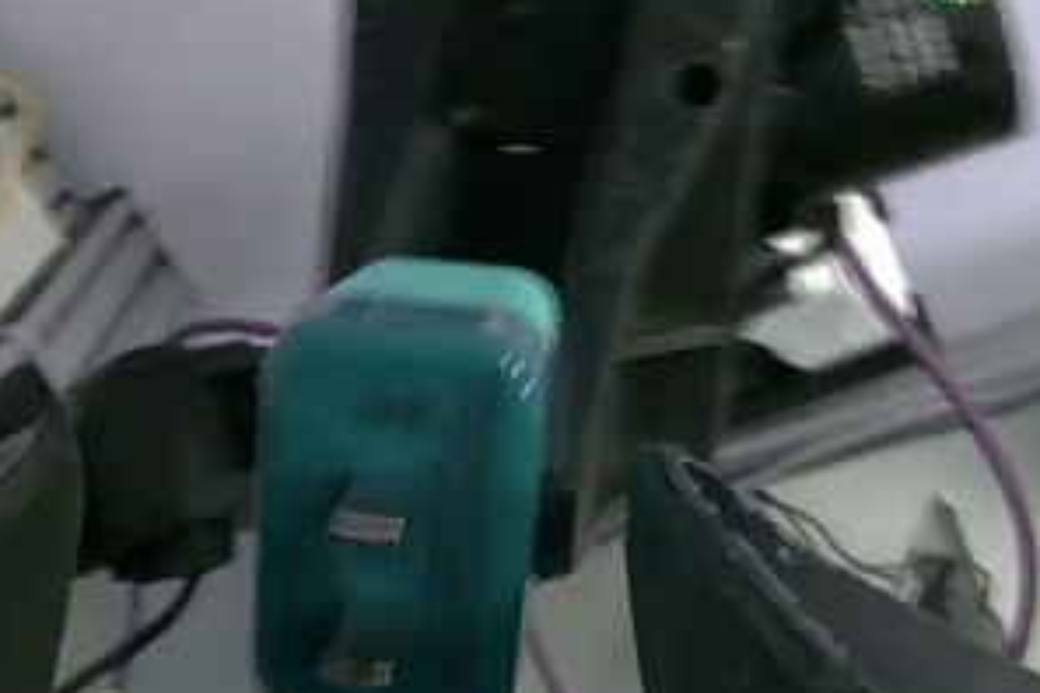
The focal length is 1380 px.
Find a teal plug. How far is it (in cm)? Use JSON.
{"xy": [407, 383], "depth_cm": 12.3}
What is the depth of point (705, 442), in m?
0.220
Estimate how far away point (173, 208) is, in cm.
81.9
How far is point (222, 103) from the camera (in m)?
0.784
